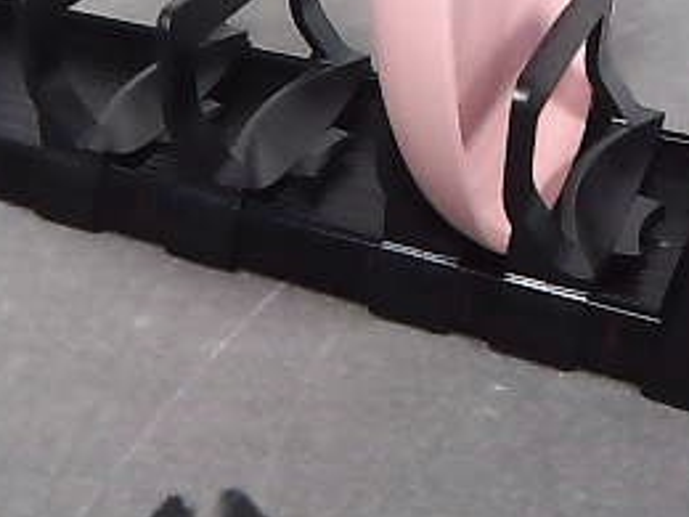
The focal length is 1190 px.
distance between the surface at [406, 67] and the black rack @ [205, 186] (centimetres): 10.2
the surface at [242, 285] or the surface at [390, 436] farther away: surface at [242, 285]
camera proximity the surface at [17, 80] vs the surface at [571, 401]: surface at [571, 401]
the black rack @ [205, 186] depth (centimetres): 36.3
